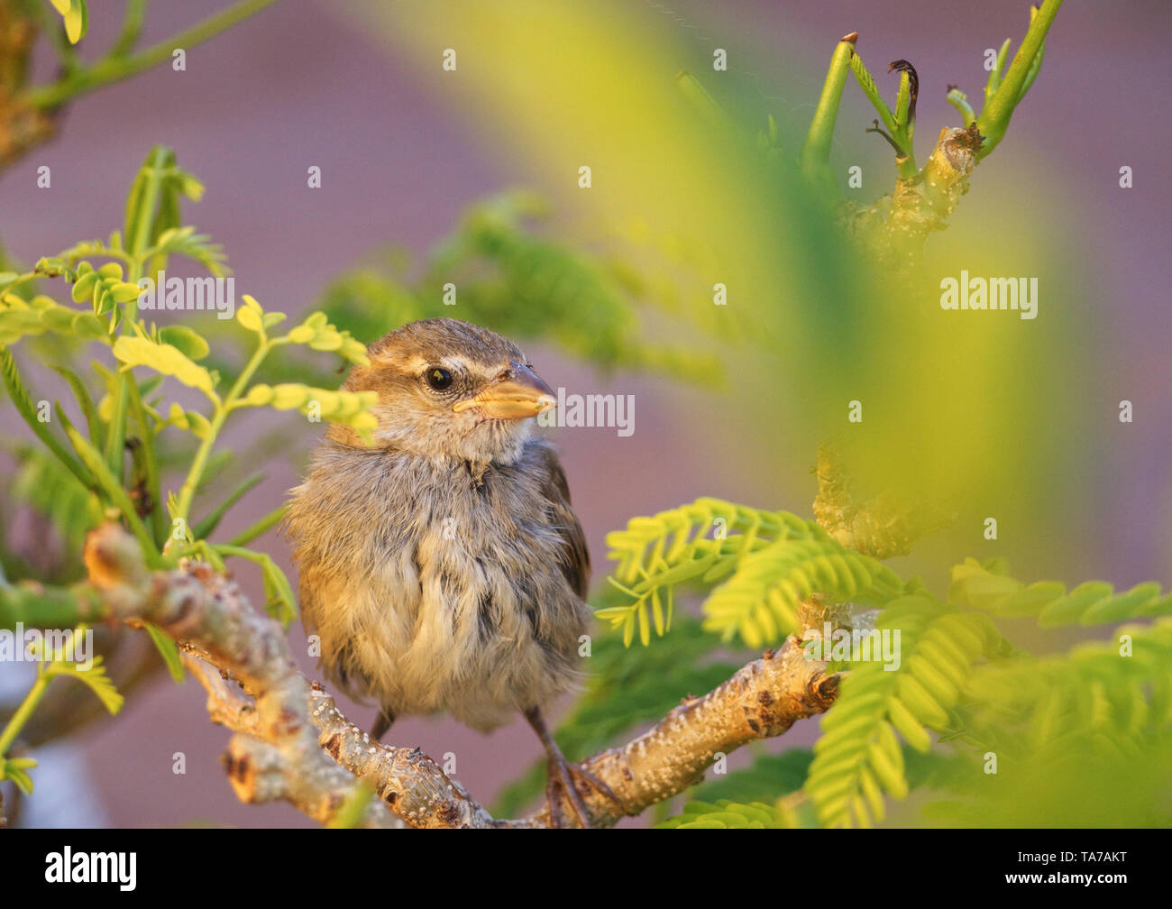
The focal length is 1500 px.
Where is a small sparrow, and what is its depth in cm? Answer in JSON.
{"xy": [445, 541], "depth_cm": 29.3}
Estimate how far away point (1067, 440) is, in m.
0.12
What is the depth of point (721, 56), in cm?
11.8
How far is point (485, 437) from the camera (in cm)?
31.0
